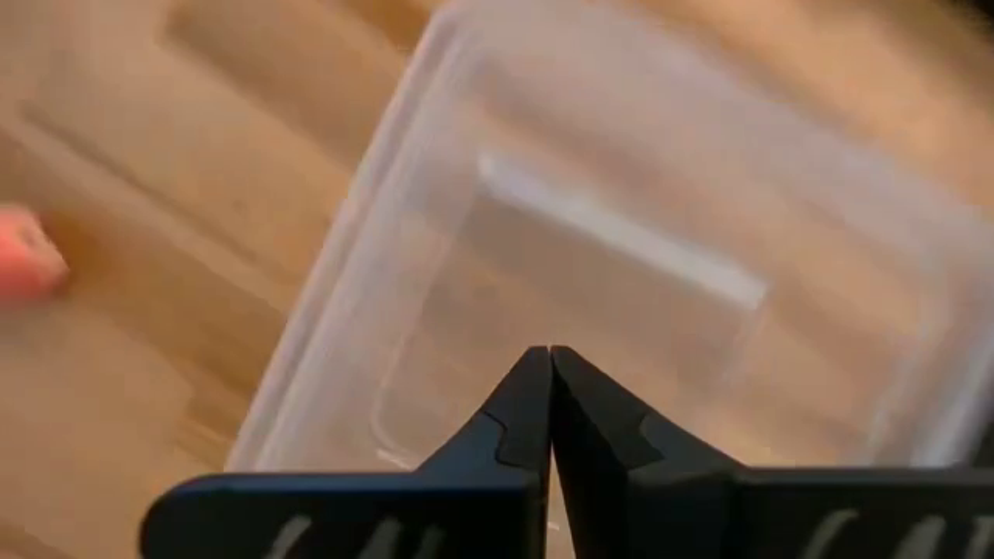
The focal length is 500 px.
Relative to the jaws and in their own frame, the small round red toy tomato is 0.16 m left, 0.01 m up and 0.05 m forward.
